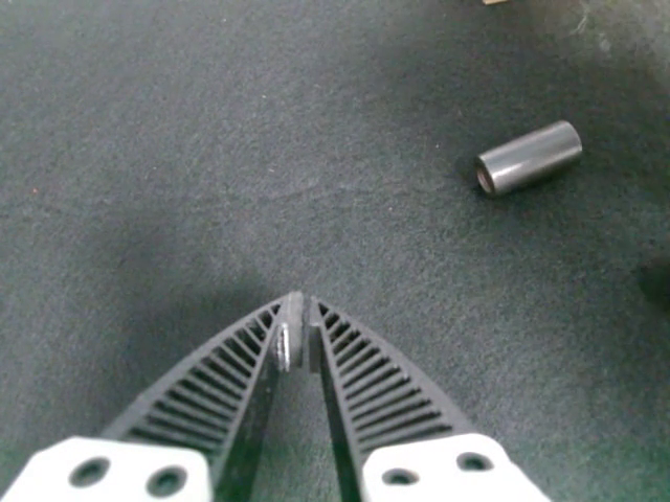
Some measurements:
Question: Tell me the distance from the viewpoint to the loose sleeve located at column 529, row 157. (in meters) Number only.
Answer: 0.171

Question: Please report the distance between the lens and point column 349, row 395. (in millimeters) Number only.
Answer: 92

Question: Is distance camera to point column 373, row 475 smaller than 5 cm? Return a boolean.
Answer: False

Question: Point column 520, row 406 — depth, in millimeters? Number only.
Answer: 153

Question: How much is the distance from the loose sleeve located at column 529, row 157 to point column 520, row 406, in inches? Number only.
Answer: 3.4

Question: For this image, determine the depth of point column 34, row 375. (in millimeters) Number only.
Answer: 198

